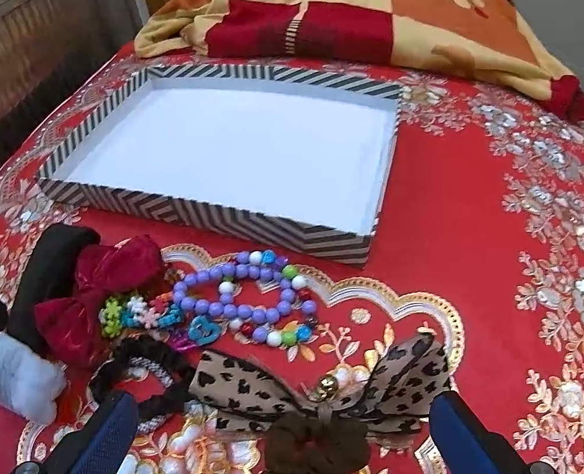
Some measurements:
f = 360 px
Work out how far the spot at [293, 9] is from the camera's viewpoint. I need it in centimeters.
Approx. 49.0 cm.
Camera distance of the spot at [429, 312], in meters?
Approx. 0.229 m.
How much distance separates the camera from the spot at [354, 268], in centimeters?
Approx. 25.3 cm.
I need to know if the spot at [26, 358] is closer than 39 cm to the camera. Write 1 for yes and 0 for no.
1
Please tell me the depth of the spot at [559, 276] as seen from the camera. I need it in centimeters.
Approx. 24.3 cm.
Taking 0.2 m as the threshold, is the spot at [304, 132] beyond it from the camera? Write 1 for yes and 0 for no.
1
